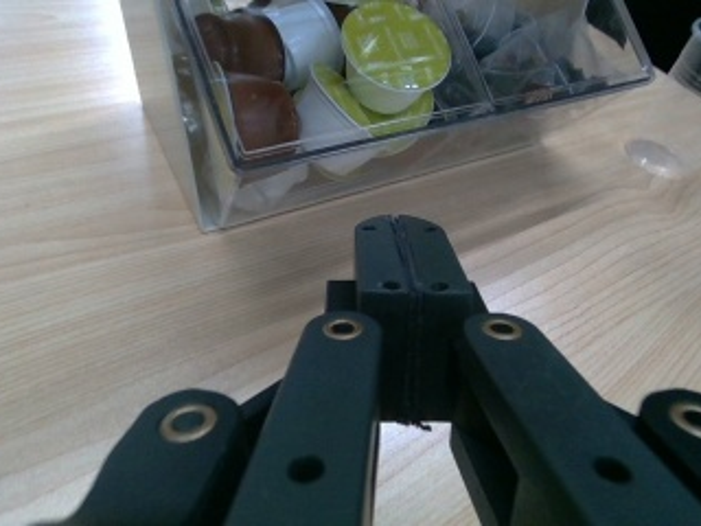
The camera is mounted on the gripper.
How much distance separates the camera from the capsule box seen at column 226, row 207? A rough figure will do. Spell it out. Twenty-three centimetres.
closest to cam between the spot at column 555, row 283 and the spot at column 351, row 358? The spot at column 351, row 358.
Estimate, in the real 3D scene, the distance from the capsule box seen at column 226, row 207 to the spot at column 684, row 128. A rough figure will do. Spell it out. Thirty-two centimetres.
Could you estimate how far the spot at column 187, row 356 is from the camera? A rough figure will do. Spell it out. Twenty-one centimetres.
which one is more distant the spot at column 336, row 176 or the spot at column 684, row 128 The spot at column 684, row 128.
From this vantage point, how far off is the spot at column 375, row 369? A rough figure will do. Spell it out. Seven centimetres.
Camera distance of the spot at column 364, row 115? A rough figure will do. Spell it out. Twenty-three centimetres.
